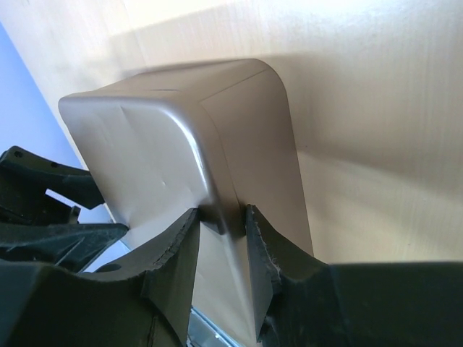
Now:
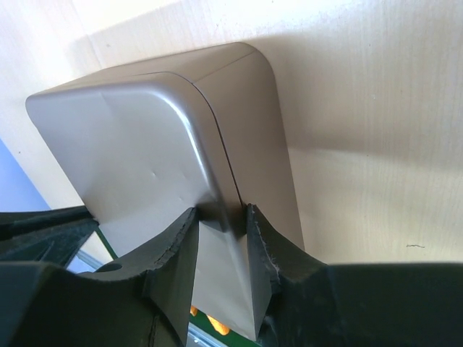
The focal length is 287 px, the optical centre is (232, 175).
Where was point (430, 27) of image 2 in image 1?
out of view
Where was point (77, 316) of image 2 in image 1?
on the gripper
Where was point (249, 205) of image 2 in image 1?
on the gripper
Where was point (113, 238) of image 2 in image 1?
hidden
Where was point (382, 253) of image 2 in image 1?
hidden
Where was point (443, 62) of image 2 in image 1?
out of view
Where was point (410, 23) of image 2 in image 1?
out of view
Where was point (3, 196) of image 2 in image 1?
hidden
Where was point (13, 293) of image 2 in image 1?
on the gripper
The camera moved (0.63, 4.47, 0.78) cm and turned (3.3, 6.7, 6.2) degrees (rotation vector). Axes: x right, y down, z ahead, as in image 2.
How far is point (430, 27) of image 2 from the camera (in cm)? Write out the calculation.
Same point in image 1: out of view, so can't triangulate
Depth ≈ 10.0 cm
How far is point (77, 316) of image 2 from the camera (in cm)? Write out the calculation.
Same point in image 1: it moves with the camera, so can't triangulate
Depth ≈ 3.8 cm
